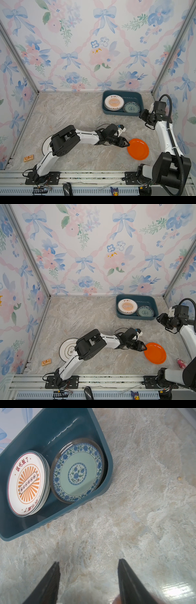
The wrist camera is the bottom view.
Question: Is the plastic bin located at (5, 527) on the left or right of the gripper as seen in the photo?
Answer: left

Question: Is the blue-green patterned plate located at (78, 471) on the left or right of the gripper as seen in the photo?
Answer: left

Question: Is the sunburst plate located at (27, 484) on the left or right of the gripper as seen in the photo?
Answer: left

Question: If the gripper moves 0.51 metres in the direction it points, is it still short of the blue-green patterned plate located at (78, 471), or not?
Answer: No.

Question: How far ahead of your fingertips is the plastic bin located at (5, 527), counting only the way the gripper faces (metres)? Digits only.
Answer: 0.199

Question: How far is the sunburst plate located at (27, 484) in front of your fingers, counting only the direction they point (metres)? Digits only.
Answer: 0.259

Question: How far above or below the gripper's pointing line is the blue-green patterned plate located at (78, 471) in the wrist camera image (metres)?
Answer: up 0.038

